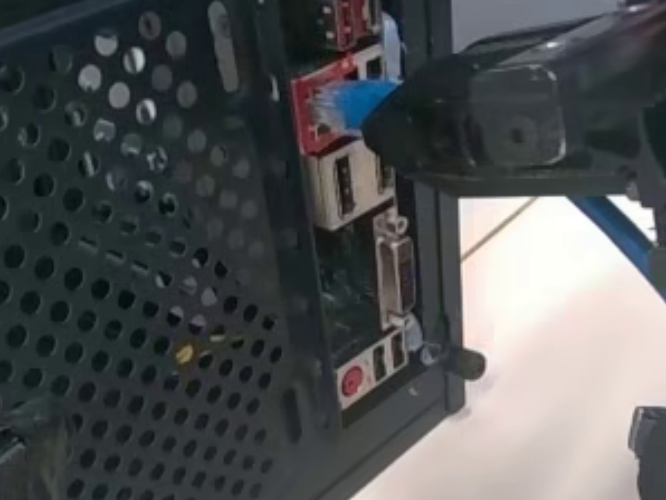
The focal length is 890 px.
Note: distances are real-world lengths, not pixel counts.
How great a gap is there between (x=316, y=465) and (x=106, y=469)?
0.079 m

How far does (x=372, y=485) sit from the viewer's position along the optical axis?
0.281m

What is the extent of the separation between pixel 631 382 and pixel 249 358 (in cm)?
15.4

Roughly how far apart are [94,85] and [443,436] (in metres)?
0.179

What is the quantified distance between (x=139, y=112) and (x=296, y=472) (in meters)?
0.121

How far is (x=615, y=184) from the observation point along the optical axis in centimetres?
15.2

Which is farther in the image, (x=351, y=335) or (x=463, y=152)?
(x=351, y=335)

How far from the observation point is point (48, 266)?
175 mm

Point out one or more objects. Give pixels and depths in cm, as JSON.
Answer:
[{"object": "perforated vent panel", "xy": [34, 291], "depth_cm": 17.2}]

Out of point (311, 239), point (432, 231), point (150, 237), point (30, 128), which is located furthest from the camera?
point (432, 231)

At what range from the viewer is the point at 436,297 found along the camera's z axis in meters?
0.280

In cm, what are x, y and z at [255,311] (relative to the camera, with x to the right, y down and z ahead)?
(-2.0, 1.6, 22.1)

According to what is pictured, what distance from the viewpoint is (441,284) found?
0.280 metres

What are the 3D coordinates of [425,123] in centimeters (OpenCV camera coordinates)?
(1.8, -2.5, 18.3)

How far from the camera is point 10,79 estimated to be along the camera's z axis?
159 mm

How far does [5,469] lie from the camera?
0.259 feet

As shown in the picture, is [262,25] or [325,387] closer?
[262,25]

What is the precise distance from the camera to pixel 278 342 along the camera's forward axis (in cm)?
23.0
